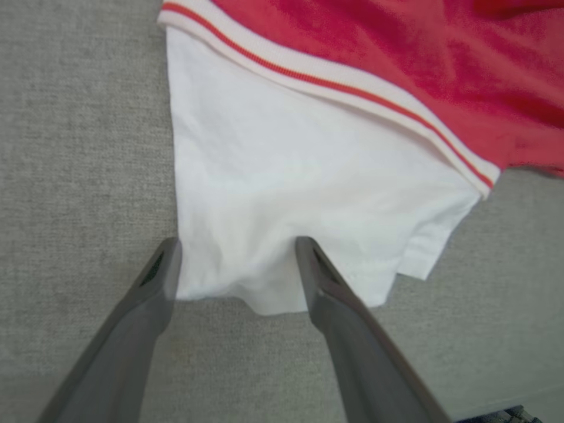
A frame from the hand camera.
Q: please estimate depth for the white sleeve near (281, 177)
A: 0.122 m
B: 0.035 m
C: 0.065 m
A: A
Q: Compare the spot at pixel (431, 261) with the spot at pixel (10, 271): which one is closer to the camera?
A: the spot at pixel (10, 271)
B: the spot at pixel (431, 261)
A: A
Q: I want to know how far the spot at pixel (13, 293) is from the white sleeve near (281, 177).
A: 0.078 m
B: 0.110 m
C: 0.038 m
D: 0.055 m
A: B
Q: From this vantage point, how far off is the spot at pixel (13, 293)?
A: 0.191 m
B: 0.089 m
A: B
Q: I need the actual distance from the spot at pixel (361, 30) to the spot at pixel (9, 374), not the on-screen one.
A: 0.379 m
B: 0.098 m
C: 0.193 m
D: 0.050 m
A: C
Q: If you measured straight from the spot at pixel (369, 265) to the spot at pixel (523, 294) with a ruler, what would you get?
A: 0.113 m
B: 0.240 m
A: A
Q: the spot at pixel (361, 30) vs the spot at pixel (9, 374), which is further away
A: the spot at pixel (361, 30)
B: the spot at pixel (9, 374)
A: A
Q: Is the distance from the camera to the spot at pixel (523, 294) greater than the distance to the spot at pixel (369, 265)?
A: Yes
B: No
A: A
